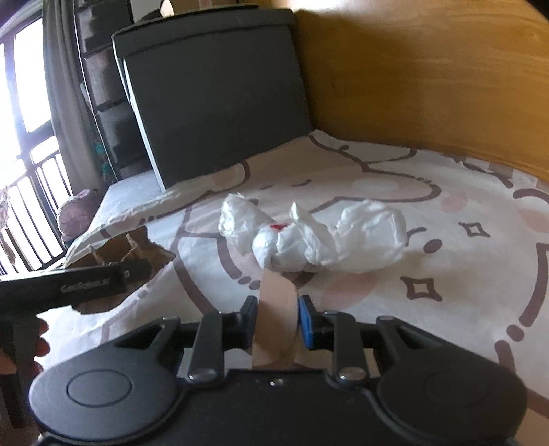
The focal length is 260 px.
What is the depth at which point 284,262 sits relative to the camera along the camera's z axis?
19.4 centimetres

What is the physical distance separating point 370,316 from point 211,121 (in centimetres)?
42.5

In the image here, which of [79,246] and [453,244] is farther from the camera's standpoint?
[79,246]

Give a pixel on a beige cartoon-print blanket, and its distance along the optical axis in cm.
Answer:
(446, 274), 16.7 cm

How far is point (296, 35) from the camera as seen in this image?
1.436ft

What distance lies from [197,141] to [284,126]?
18.7 centimetres

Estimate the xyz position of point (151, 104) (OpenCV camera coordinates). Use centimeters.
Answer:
(-22.7, -23.3, 36.2)

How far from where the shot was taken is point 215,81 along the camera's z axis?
40.0cm

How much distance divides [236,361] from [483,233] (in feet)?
0.784

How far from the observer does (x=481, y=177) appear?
0.828 ft

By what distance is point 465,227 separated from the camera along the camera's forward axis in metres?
0.203

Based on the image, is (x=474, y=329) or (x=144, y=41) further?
(x=144, y=41)

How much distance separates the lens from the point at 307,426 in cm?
4.0

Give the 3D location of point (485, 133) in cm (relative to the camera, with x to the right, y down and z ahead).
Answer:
(28.3, -14.4, 24.6)

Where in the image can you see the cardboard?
(130, 255)

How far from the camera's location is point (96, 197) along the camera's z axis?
121.2 cm

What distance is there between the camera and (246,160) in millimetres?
480

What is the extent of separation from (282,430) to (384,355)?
0.045m

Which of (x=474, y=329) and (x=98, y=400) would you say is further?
(x=474, y=329)

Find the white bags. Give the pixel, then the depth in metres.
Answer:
[308,240], 0.180 metres
